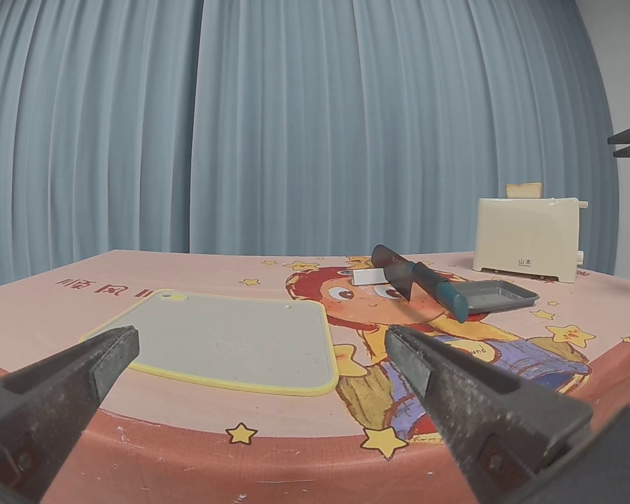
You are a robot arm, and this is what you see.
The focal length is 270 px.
The camera is separated from pixel x=248, y=65 by 986 millimeters.
Pixel x=262, y=82 appears at a camera distance of 1041 millimeters.
Measured from the camera, pixel x=61, y=188 is 951 millimeters away.
From the lens, pixel x=417, y=249 is about 1311 millimeters away.
From the viewpoint of this photo, pixel x=125, y=53 is 861 millimeters away.
